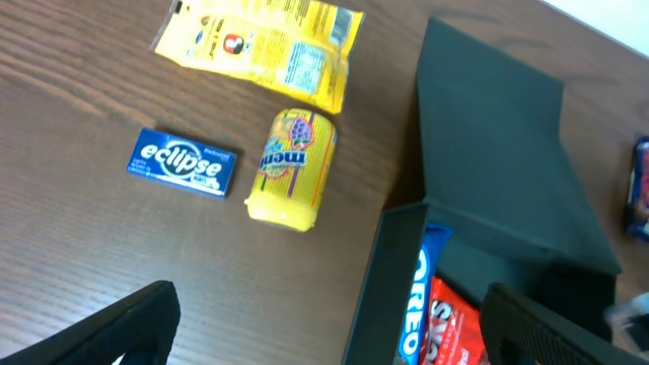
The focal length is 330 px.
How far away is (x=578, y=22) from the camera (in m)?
0.453

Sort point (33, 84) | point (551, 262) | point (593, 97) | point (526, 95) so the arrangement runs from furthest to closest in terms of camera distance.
1. point (593, 97)
2. point (526, 95)
3. point (551, 262)
4. point (33, 84)

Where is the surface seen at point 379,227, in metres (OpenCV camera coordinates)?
(0.051, 0.043, 0.317)

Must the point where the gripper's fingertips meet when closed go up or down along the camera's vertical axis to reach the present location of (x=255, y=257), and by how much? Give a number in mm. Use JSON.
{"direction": "down", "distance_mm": 31}

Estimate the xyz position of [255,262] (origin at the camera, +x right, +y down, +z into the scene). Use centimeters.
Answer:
(-6.3, 6.9, 28.6)

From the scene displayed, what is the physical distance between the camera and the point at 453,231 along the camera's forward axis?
30.7 centimetres

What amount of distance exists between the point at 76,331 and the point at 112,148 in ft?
0.824

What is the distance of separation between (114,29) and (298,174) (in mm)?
215

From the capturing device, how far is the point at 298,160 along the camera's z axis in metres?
0.253

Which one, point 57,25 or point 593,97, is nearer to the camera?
point 57,25

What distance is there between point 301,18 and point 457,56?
0.642 feet

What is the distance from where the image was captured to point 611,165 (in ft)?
1.379

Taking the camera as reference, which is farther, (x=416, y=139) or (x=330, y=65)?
(x=416, y=139)

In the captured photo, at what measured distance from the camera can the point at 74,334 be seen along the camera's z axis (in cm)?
6.3

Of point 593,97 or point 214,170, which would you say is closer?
point 214,170

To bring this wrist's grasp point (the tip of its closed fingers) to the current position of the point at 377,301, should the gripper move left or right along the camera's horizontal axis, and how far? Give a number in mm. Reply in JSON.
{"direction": "right", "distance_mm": 43}

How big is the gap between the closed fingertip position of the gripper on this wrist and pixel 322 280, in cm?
21.1

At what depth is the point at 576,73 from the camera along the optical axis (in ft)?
1.421

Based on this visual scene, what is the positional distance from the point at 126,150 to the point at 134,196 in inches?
1.55

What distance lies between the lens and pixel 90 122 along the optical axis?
27.1 centimetres

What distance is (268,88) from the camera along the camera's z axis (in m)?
0.316

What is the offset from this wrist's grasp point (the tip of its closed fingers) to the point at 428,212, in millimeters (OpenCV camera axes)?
(78, -12, 156)

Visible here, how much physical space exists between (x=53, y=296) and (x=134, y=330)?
23.8cm

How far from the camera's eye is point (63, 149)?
26.2cm

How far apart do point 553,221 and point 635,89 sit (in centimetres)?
32.7

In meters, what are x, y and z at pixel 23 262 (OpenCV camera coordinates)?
(-0.226, 0.059, 0.243)

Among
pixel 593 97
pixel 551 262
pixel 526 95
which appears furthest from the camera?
pixel 593 97
